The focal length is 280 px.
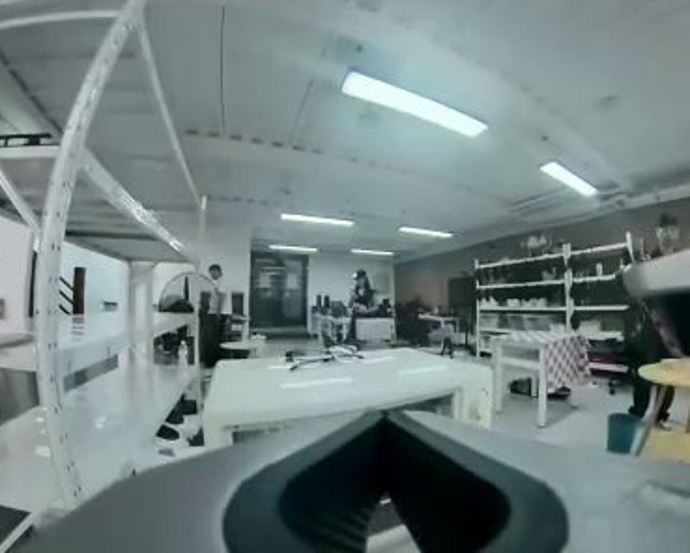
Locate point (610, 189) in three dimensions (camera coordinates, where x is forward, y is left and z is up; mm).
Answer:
(2901, -3756, 1258)

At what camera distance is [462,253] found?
16.665 ft

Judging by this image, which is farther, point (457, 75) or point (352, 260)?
point (352, 260)

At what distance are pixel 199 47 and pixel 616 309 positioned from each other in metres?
5.280

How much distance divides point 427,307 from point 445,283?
596 mm

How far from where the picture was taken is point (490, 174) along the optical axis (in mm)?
3390

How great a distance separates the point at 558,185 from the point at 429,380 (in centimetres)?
446.5

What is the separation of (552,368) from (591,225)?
2.867 metres

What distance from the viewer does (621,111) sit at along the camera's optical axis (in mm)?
1663

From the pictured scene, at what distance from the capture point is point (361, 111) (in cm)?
241.7

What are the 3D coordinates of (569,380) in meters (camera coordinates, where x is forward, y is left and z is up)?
(2.079, -2.083, -1.001)

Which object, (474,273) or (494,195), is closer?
(494,195)

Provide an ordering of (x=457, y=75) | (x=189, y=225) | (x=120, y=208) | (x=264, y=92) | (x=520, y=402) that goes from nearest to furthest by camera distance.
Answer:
(x=120, y=208) < (x=457, y=75) < (x=264, y=92) < (x=520, y=402) < (x=189, y=225)

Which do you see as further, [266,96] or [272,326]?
[272,326]

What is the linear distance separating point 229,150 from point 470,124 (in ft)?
8.491

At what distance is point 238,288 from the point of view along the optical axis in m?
5.199

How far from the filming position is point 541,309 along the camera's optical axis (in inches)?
151.95

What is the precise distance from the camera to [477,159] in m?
3.052

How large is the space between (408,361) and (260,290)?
4986 millimetres

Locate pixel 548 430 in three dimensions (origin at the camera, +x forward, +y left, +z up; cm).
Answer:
(185.6, -169.8, -134.0)

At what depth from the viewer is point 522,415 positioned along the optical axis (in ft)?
7.360

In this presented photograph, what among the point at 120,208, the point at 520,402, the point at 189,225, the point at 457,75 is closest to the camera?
the point at 120,208

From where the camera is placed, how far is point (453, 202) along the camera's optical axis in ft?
14.488
